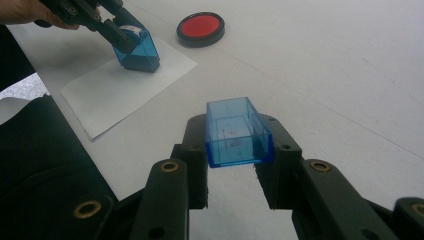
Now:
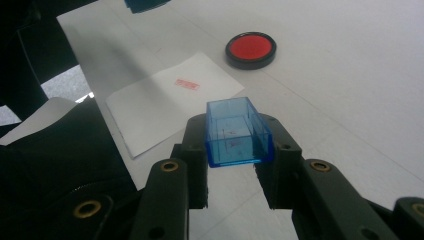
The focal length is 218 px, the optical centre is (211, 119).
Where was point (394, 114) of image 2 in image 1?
[329, 70]
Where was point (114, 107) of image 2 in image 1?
[70, 96]
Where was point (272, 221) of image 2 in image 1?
[226, 174]
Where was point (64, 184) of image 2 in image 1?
[19, 174]
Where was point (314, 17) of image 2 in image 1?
out of view
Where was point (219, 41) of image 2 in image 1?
[171, 25]
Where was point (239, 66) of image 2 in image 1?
[191, 45]
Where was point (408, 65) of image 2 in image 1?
[339, 28]
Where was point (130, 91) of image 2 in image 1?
[85, 80]
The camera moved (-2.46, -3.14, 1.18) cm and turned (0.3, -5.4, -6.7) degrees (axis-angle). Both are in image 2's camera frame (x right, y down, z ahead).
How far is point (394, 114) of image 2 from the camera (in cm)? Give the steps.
Same point in image 1: (329, 70)
Lens distortion: small
Corrected for the turn = (329, 70) rotated by (-0.3, 5.4, 6.7) degrees = (362, 84)
Parallax in x = 362 - 394 = -32 px
Pixels from centre = 362 - 211 = 151 px
Depth = (focal length * move right - pixels from centre * move ahead) / parallax = (218 * (-2.46) - 151 * 1.18) / (-32) = (-536.28 - 178.18) / (-32) = -714.46 / (-32) = 22.3 cm
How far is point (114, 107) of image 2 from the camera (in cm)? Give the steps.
Same point in image 1: (70, 96)
Lens distortion: small
Corrected for the turn = (70, 96) rotated by (-0.3, 5.4, 6.7) degrees = (101, 84)
Parallax in y = 84 - 107 = -23 px
Pixels from centre = 84 - 119 = -35 px
Depth = (focal length * move down - pixels from centre * move ahead) / parallax = (218 * (-3.14) - (-35) * 1.18) / (-23) = (-684.52 - (-41.3)) / (-23) = -643.22 / (-23) = 28.0 cm
